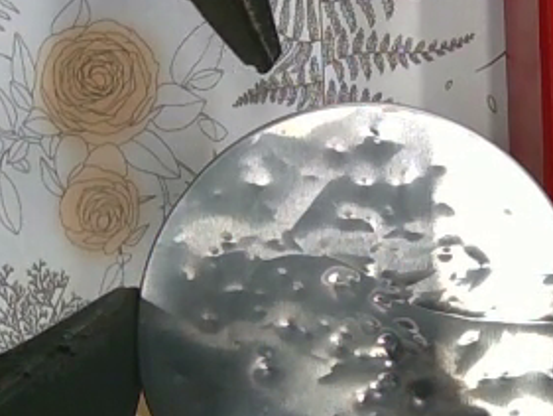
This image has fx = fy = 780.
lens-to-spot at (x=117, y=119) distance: 0.256 m
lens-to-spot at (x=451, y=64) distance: 0.240 m
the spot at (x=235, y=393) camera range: 0.141 m
